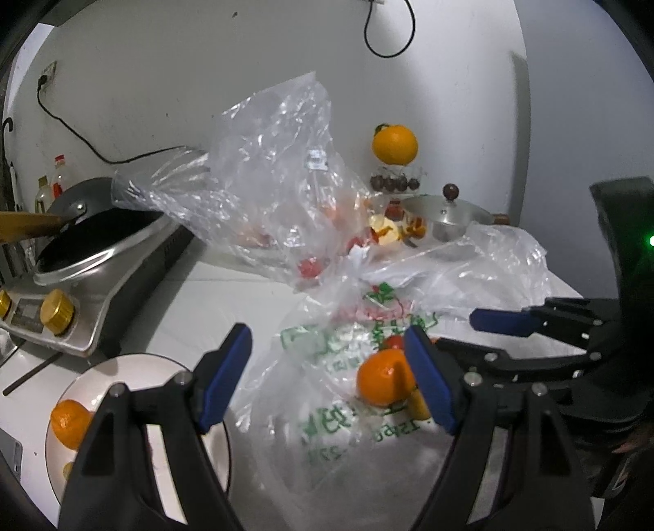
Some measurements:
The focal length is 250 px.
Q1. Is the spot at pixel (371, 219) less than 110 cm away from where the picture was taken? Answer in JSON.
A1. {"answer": true}

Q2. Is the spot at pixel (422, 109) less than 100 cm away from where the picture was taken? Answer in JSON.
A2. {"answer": true}

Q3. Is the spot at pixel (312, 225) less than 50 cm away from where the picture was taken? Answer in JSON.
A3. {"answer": true}

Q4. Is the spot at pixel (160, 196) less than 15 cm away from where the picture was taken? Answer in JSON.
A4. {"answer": false}

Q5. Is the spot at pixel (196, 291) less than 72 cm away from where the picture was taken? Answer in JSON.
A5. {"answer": true}

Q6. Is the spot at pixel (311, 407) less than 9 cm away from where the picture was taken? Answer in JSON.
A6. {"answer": false}

